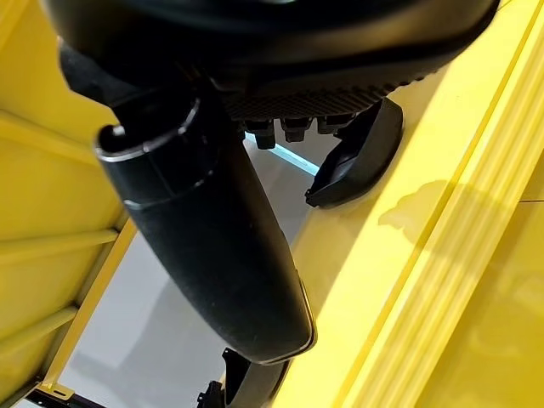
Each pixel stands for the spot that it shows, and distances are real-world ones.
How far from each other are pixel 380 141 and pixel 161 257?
0.339m

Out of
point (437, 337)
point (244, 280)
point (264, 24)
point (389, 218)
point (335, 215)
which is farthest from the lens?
point (335, 215)

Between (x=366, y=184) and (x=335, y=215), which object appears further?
(x=335, y=215)

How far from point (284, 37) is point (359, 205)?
0.345 meters

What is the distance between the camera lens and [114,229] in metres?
0.610

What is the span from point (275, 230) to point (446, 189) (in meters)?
0.188

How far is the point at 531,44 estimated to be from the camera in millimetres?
198

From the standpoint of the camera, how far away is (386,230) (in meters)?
0.255

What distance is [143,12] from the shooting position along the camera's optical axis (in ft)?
0.140

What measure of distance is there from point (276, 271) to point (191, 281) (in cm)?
2.3

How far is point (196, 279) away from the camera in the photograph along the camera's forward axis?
0.068 metres

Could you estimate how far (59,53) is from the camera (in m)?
0.048

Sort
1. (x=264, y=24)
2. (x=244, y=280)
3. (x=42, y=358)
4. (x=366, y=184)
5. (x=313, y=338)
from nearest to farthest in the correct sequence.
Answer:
(x=264, y=24)
(x=244, y=280)
(x=313, y=338)
(x=366, y=184)
(x=42, y=358)

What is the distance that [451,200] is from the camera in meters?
0.192

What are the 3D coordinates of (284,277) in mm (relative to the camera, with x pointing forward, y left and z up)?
(76, -4, -19)

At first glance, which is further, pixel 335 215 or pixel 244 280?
pixel 335 215

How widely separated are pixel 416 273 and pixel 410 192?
9.6cm

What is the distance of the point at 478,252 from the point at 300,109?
0.187 m

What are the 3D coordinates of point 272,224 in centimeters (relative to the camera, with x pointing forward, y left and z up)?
(7.2, 0.0, -0.4)

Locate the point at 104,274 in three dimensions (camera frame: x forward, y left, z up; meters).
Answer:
(0.618, 0.398, -0.152)

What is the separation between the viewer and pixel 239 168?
62mm

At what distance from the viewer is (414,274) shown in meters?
0.187

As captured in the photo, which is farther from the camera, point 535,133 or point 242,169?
point 535,133
